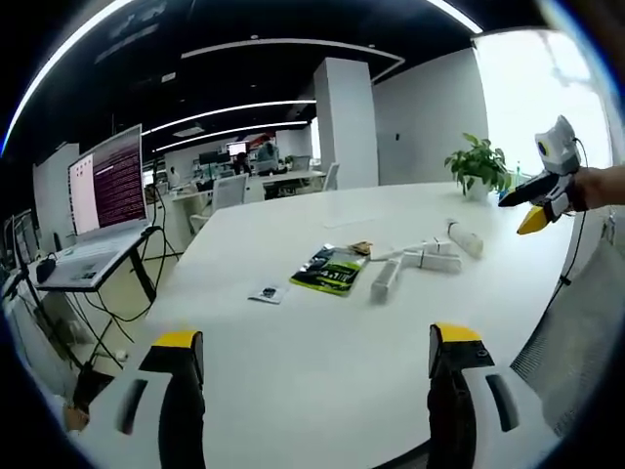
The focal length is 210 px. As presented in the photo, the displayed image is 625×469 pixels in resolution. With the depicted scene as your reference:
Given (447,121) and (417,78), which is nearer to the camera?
(447,121)

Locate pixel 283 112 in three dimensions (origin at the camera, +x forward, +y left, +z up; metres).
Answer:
(5.411, 0.978, 3.657)

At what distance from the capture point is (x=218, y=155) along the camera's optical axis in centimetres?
501.2

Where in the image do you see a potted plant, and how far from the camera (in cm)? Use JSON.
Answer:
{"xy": [479, 166], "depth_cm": 73.6}

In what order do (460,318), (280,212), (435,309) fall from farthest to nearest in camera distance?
(280,212)
(435,309)
(460,318)

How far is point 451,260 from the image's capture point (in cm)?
33.5

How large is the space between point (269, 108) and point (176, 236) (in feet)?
15.644

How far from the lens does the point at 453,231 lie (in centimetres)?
45.8

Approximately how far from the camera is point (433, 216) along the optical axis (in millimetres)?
661

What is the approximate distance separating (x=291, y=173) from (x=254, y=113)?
360.1 cm

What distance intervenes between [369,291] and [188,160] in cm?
652.7

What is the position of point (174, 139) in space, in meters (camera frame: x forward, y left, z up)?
(4.662, 4.272, 2.867)

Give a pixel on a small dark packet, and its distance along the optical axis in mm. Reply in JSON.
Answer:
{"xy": [267, 292], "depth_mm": 348}

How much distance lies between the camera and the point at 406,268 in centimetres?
37.8

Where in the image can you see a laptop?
[103, 200]

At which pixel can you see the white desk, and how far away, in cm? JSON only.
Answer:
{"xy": [322, 322], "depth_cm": 27.4}

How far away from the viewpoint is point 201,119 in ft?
15.481

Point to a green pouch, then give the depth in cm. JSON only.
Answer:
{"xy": [332, 269], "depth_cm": 39.8}

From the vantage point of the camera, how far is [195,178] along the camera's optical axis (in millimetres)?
4933

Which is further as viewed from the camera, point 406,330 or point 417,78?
point 417,78

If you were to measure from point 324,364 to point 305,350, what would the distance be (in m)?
0.034

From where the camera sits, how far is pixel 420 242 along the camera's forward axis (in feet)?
1.361
